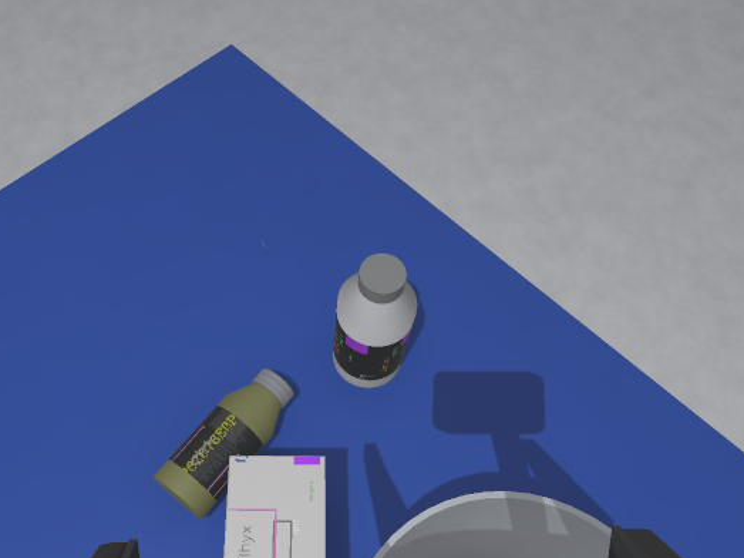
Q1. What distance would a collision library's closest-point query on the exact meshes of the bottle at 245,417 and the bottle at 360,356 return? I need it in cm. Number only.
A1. 4.4

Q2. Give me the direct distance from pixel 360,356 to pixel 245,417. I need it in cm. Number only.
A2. 9.2

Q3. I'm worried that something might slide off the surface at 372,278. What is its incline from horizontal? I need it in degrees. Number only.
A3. 1

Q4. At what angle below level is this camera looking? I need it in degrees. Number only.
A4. 58

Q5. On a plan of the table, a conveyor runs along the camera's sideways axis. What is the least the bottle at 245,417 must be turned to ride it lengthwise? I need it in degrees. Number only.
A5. 54

